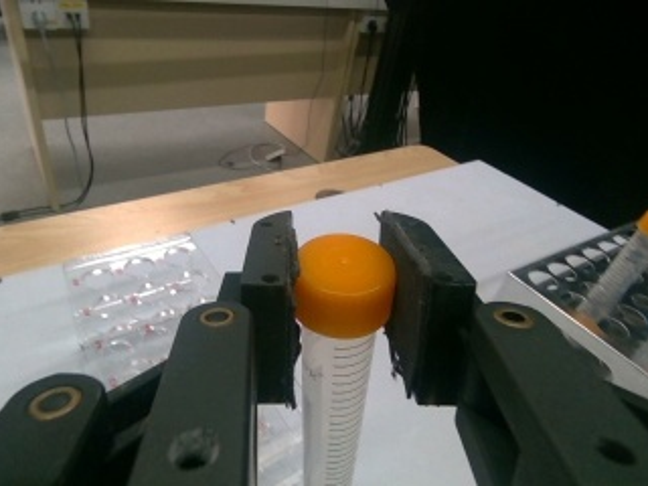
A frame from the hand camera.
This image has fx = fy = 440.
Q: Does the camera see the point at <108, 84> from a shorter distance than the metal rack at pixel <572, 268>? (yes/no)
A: no
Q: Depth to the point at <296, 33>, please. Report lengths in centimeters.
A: roughly 156.9 centimeters
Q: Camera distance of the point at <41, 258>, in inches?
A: roughly 14.3 inches
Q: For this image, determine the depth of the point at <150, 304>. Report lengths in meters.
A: roughly 0.317 meters
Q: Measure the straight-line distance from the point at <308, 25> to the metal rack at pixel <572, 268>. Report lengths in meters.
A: roughly 1.508 meters
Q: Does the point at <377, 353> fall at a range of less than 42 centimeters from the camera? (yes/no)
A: yes
